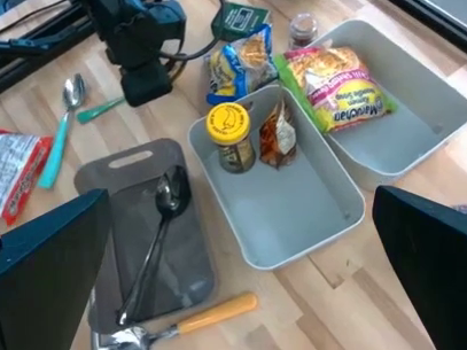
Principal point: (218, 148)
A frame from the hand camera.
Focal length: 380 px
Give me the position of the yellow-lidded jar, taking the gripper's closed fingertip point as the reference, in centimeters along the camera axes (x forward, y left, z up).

30.7, -0.1, 4.3

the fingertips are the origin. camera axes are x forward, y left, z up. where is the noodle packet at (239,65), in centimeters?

39.5, -2.1, 12.4

